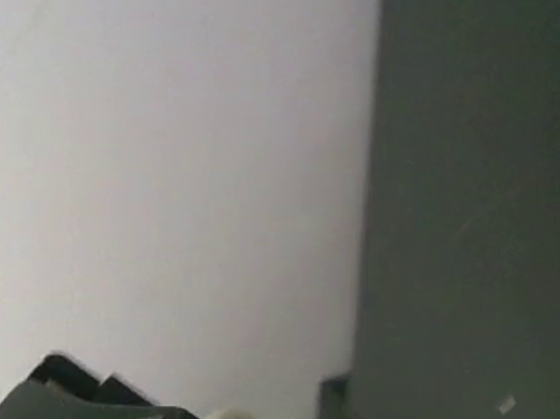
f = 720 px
depth of the spot at column 376, row 146
Approximately 59.7 centimetres.
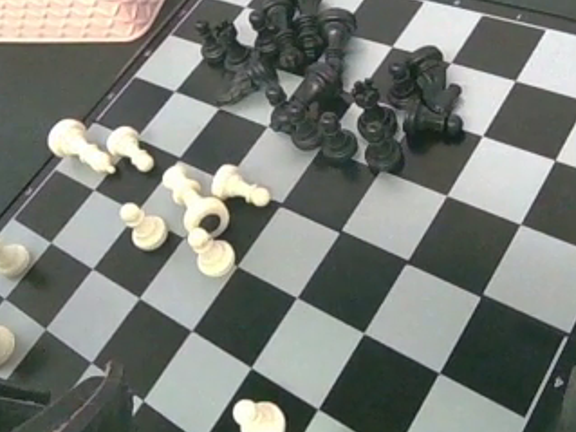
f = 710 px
depth of the spot at column 259, row 156
Approximately 32.1 centimetres.
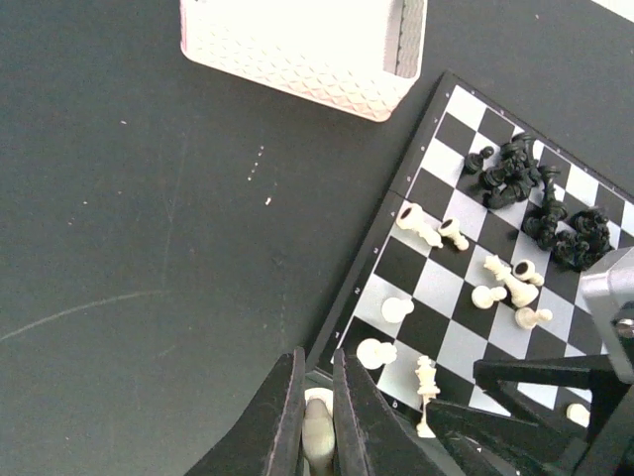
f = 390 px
depth of the spot at column 63, row 420
Approximately 20.0 centimetres.
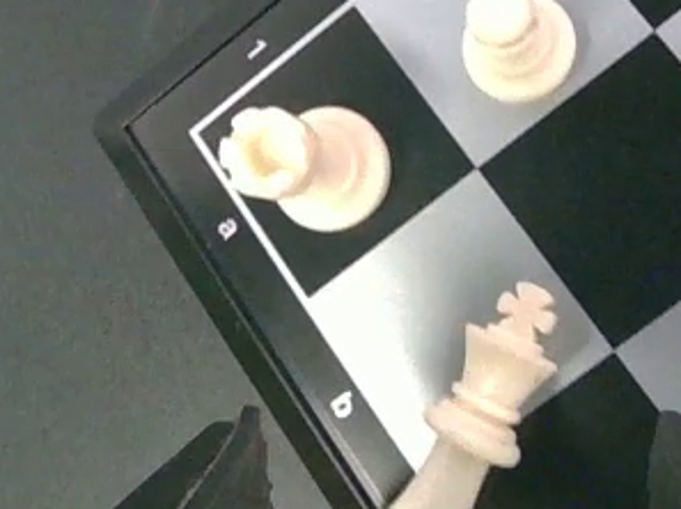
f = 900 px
depth of the spot at column 411, row 108
Approximately 13.0 centimetres.
